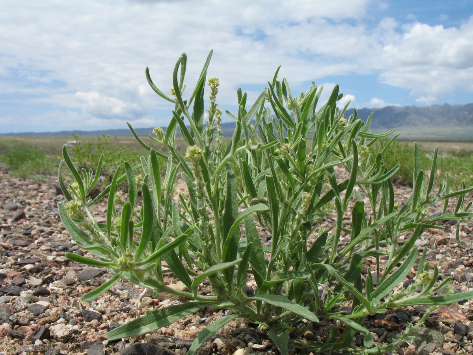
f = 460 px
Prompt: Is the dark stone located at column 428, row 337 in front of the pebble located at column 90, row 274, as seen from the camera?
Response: Yes.

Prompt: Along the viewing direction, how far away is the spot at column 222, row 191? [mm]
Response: It's about 224 millimeters away.

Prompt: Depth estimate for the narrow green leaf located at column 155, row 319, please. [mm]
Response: Depth: 211 millimeters.

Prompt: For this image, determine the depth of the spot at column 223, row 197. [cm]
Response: About 21.9 centimeters from the camera.

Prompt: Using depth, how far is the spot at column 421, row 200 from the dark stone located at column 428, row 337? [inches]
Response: Roughly 3.2 inches in a straight line.

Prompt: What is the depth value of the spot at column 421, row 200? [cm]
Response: 23.0 centimeters.

